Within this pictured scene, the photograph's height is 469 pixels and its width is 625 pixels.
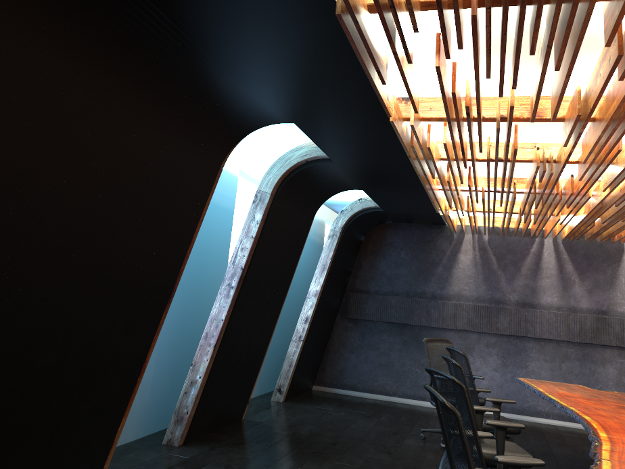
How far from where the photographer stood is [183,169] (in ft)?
15.2

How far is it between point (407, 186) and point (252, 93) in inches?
137

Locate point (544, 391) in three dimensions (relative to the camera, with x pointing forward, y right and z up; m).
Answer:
(7.10, 2.61, -1.74)

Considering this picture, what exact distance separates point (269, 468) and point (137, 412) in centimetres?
155

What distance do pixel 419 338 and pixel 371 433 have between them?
9.93 ft

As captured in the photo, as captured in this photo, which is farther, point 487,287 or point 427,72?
point 487,287

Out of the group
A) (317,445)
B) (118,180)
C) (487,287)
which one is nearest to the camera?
(118,180)

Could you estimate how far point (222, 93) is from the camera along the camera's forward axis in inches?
169

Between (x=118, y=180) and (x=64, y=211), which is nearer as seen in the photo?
(x=64, y=211)

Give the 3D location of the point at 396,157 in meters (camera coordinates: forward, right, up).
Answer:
(5.93, 0.85, 0.77)

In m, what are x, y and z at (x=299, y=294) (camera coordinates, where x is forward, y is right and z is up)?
(11.75, -0.24, -1.14)

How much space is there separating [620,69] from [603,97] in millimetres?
1347

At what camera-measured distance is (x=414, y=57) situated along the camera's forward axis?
15.3 ft

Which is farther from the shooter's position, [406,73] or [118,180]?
[118,180]

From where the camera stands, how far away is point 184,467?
5.76 metres

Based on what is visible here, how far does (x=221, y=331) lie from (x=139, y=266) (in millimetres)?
2116

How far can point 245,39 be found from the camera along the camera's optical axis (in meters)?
3.39

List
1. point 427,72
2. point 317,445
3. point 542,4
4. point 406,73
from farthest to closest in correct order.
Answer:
point 317,445
point 427,72
point 406,73
point 542,4

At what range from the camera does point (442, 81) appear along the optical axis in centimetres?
344

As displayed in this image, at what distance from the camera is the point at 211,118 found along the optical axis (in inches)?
180

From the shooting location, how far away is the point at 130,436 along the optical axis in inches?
254

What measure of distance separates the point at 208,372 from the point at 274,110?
3.14 m

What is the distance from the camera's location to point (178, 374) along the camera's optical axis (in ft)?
24.0
